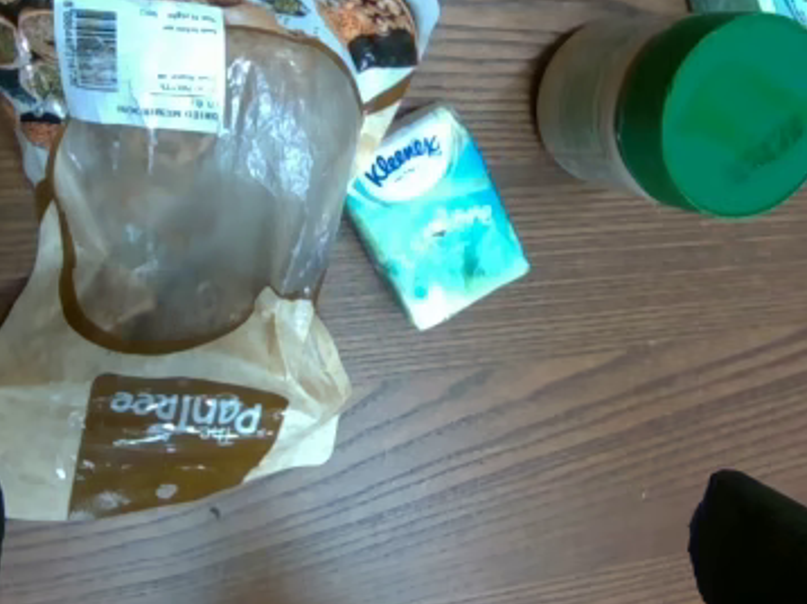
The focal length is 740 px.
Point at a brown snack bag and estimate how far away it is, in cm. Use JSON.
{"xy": [199, 70], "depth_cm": 22.1}
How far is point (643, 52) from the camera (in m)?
0.241
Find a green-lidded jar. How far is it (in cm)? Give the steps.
Pixel: (686, 104)
Endpoints: (687, 19), (687, 208)
Size in the image = 208 - 19 = 189 px
Physical size ≈ 6.1 cm
Depth = focal length * physical size / size in the image = 740 * 6.1 / 189 = 23.9 cm
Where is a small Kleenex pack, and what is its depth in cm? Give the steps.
Pixel: (424, 208)
Endpoints: (387, 138), (479, 298)
Size in the image = sqrt((479 - 387)^2 + (298 - 138)^2) = 185 px
Physical size ≈ 7.2 cm
Depth = focal length * physical size / size in the image = 740 * 7.2 / 185 = 28.8 cm
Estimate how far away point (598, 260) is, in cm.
33.0
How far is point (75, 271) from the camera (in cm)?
26.1
